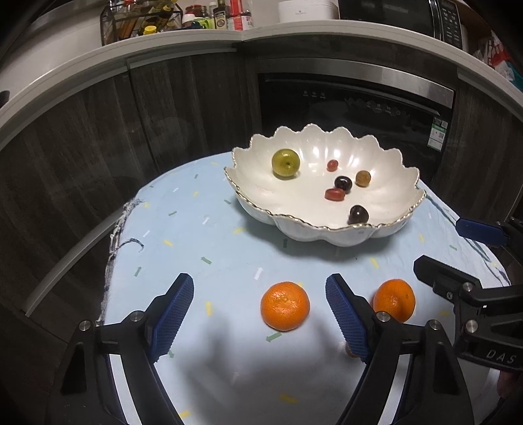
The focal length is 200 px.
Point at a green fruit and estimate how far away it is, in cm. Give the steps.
Pixel: (285, 163)
Edges: (285, 148), (285, 179)
Span in the image = 179 − 148 = 31 px
Actual span ≈ 5.1 cm
Depth = focal length × actual span / span in the image = 200 × 5.1 / 31 = 32.9 cm
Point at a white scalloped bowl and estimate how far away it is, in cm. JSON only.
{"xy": [287, 226], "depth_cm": 18.7}
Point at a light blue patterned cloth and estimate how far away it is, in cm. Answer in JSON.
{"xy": [195, 229], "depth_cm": 27.4}
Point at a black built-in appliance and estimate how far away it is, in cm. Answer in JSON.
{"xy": [353, 104], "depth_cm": 43.1}
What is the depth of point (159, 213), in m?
0.306
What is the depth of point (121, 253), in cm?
24.1
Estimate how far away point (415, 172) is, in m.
0.223
